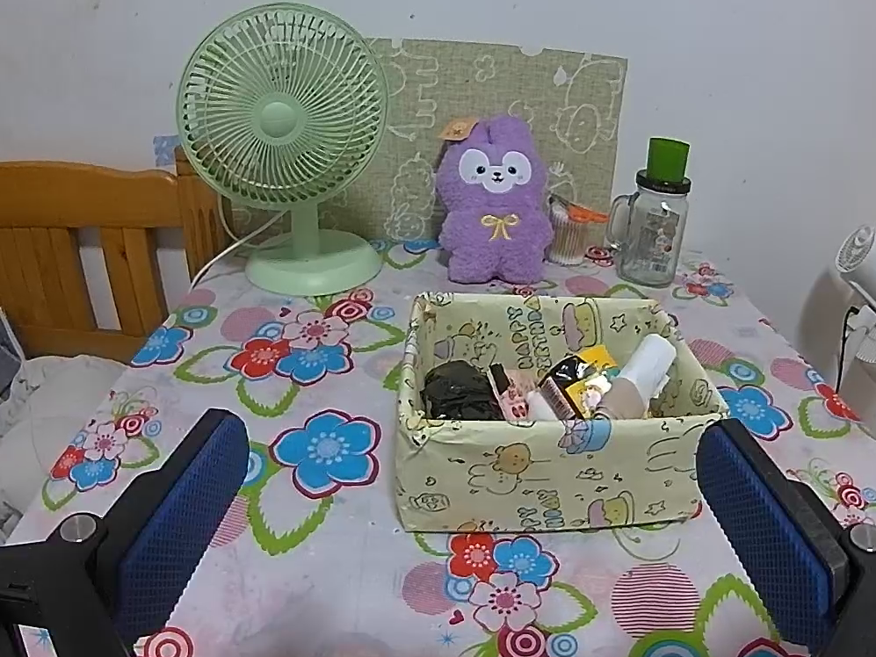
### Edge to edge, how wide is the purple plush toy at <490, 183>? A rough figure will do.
13 centimetres.

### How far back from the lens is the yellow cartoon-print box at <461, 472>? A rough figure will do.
28 centimetres.

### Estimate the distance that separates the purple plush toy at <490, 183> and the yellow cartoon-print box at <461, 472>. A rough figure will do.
43 centimetres.

